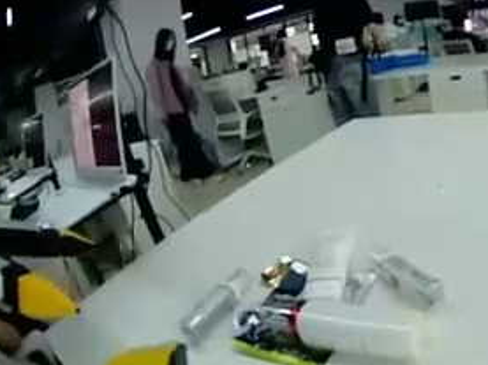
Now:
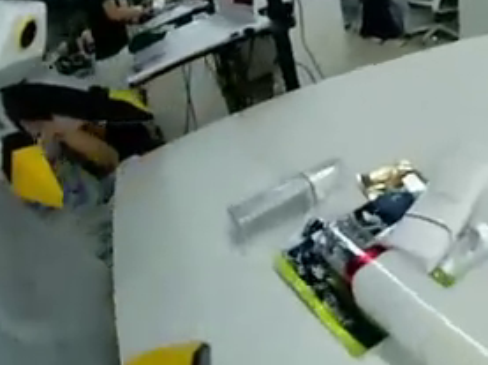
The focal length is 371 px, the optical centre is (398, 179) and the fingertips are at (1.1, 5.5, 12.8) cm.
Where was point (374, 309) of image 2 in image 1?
[318, 339]
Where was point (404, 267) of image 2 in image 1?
[324, 304]
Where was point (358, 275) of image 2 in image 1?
[300, 320]
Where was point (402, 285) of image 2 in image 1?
[329, 317]
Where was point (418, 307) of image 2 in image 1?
[346, 325]
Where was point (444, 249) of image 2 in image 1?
[342, 291]
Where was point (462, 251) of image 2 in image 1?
[352, 293]
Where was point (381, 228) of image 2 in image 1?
[293, 298]
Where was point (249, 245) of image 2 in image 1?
[205, 344]
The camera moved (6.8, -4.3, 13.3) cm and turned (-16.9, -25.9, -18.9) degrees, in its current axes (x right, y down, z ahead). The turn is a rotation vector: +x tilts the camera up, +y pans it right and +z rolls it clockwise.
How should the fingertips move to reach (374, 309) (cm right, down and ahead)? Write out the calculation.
Same point in image 1: (318, 339)
Lens distortion: too large to triangulate
Depth ~ 22.9 cm
Right of the camera ~ -1.5 cm
Down from the camera ~ 8.4 cm
Offset = (right, down, depth) - fingertips = (-1.5, 8.4, 22.9) - (1.1, 5.5, 12.8) = (-2.6, 2.9, 10.1) cm
Between the fingers? no
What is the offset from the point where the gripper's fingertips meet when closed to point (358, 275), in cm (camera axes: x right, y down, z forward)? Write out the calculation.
Same point in image 1: (300, 320)
Lens distortion: too large to triangulate
Depth ~ 23.4 cm
Right of the camera ~ -2.6 cm
Down from the camera ~ 6.2 cm
Offset = (right, down, depth) - fingertips = (-2.6, 6.2, 23.4) - (1.1, 5.5, 12.8) = (-3.7, 0.7, 10.6) cm
Between the fingers? no
